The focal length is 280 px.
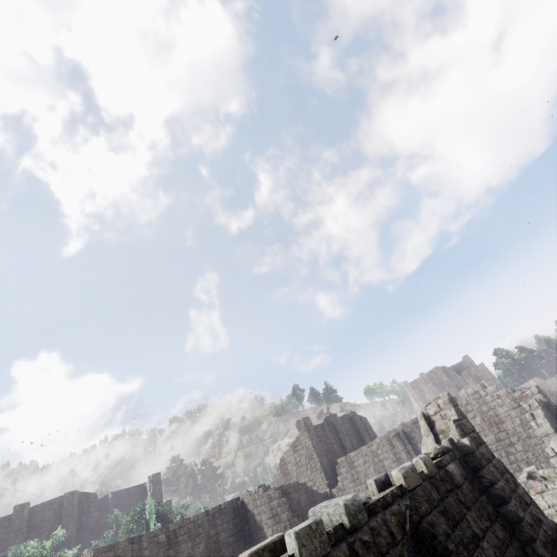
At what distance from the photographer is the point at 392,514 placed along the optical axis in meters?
4.61

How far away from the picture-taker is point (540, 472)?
1083 centimetres

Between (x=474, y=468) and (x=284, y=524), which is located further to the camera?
(x=284, y=524)

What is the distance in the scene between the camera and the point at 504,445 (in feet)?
59.7

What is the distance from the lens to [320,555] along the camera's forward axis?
3.42 m

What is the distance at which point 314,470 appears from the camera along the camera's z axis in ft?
93.2

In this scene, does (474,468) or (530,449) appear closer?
(474,468)

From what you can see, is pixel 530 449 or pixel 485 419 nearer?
pixel 530 449

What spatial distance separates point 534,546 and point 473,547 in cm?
221

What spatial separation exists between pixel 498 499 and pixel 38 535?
4327cm

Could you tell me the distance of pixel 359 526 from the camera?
13.1 feet

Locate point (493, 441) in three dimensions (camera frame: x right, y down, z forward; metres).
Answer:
(14.32, 10.89, 18.59)

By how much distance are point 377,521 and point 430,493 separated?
1.97m

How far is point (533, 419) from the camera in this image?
1578 cm

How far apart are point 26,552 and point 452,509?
1369 inches

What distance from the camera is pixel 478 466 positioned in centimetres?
713

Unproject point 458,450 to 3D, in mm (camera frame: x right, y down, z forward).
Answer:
(4731, 4525, 7332)

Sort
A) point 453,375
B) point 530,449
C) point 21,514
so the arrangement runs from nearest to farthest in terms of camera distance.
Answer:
point 530,449, point 21,514, point 453,375

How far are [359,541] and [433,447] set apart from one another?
4332 millimetres

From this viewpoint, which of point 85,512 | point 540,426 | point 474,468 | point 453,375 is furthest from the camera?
point 453,375

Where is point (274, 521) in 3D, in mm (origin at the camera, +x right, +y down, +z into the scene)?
(-265, 16459, 18844)

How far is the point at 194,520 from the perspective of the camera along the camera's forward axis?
1916 centimetres

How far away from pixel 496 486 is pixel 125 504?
5166 cm
